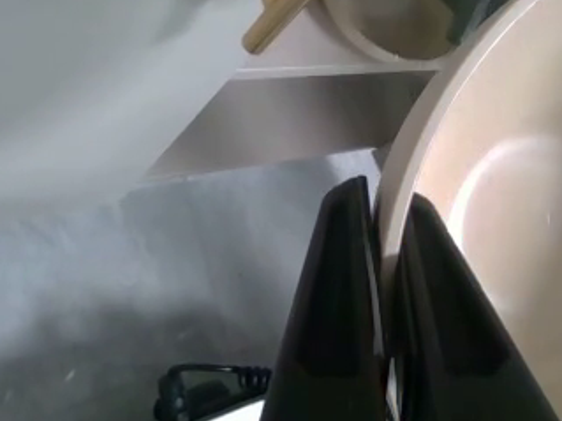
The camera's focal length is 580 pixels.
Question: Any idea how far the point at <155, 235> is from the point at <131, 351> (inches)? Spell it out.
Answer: six inches

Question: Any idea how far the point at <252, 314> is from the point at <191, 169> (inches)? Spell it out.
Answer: ten inches

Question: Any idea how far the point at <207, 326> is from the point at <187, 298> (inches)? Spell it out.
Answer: two inches

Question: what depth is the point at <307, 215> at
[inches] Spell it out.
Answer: thirty-six inches

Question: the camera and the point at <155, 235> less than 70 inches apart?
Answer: yes

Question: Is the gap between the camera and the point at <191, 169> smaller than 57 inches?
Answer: yes

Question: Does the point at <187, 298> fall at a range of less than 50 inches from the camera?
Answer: yes

